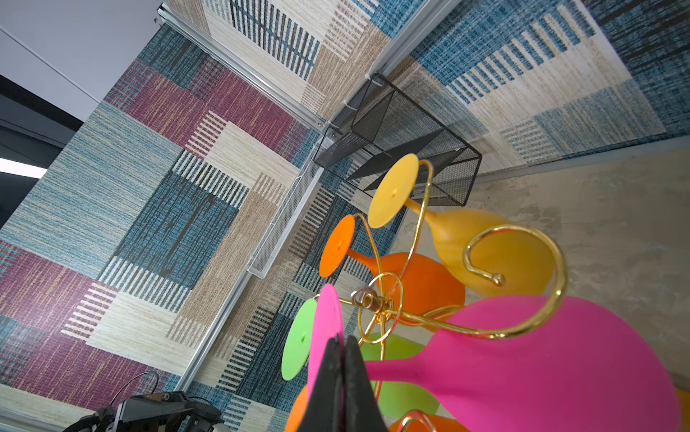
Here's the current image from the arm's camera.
### Range to point x=106, y=306, in cm?
64.1

### Has point x=118, y=222 got more than 150 cm of space between it and the camera? (Y/N)
N

### what is the distance from camera to point x=271, y=300 minus the distance to point x=537, y=59
Measure in cm.
42.0

